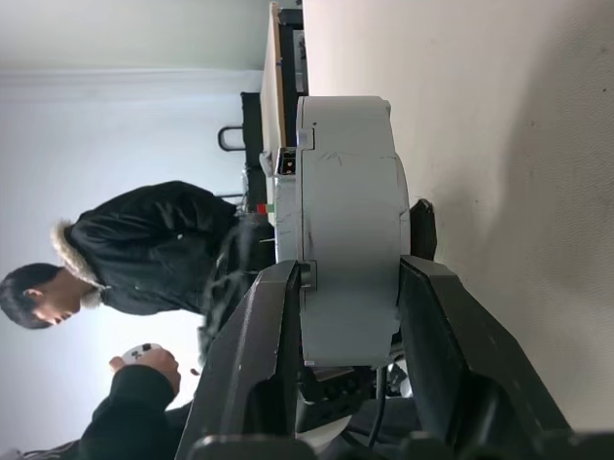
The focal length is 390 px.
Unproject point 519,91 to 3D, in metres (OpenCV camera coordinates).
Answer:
(0.084, -0.055, 0.153)

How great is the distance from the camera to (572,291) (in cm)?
13.7

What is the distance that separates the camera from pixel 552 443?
0.155 feet

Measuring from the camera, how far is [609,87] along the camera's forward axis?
11.7 centimetres

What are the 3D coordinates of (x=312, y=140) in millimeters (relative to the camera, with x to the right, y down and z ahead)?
(1, -24, 104)

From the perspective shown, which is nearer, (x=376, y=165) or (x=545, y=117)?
(x=376, y=165)

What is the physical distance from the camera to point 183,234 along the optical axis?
1.01m

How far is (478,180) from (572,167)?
0.169 ft

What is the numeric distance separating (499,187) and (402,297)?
10.3cm

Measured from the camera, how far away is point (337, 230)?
9.4cm

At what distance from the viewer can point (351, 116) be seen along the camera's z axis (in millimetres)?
112

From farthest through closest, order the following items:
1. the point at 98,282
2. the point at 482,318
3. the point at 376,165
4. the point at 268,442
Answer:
the point at 98,282 → the point at 376,165 → the point at 482,318 → the point at 268,442

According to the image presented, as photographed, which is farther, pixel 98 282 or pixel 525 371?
pixel 98 282

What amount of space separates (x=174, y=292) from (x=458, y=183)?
0.96 metres

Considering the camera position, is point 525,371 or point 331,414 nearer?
point 525,371

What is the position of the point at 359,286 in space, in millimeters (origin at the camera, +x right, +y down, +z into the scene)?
(13, 14, 97)

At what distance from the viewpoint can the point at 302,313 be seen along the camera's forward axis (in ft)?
0.32

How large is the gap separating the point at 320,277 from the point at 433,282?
2.8cm

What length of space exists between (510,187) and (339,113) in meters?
0.09

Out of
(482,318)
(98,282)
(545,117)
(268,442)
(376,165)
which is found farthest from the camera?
(98,282)

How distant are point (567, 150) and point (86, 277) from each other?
1198 mm

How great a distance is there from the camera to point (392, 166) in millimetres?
101

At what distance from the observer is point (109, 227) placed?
3.359 feet
